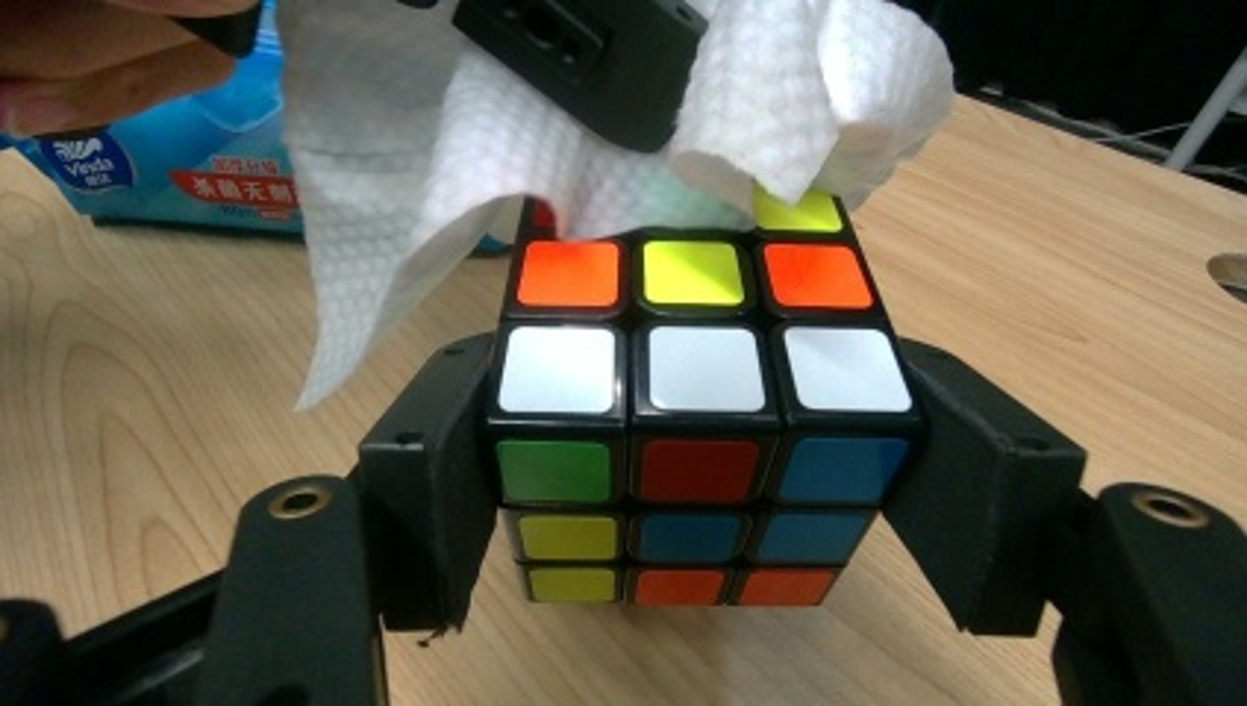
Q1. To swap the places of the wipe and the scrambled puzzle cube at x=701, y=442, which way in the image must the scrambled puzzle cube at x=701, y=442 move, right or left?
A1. left

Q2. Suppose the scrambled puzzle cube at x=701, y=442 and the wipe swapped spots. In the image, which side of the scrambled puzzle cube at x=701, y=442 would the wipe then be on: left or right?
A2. right

